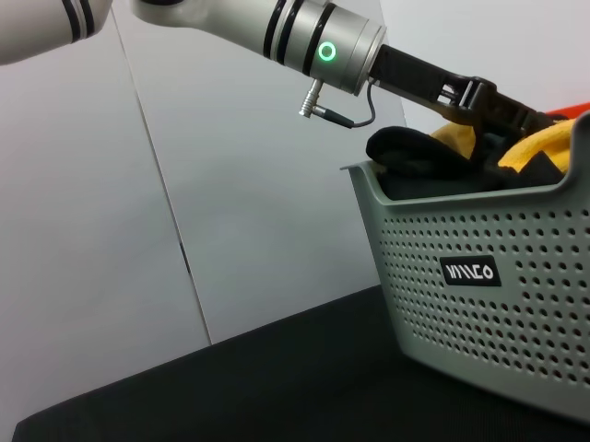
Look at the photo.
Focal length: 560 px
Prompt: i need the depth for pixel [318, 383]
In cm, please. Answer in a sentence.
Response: The distance from the camera to pixel [318, 383] is 54.3cm.

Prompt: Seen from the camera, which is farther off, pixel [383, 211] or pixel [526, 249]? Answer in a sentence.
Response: Of pixel [383, 211] and pixel [526, 249], the one sitting further away is pixel [383, 211].

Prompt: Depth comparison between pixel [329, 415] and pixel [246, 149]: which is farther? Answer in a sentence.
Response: Out of pixel [329, 415] and pixel [246, 149], the one further from the camera is pixel [246, 149].

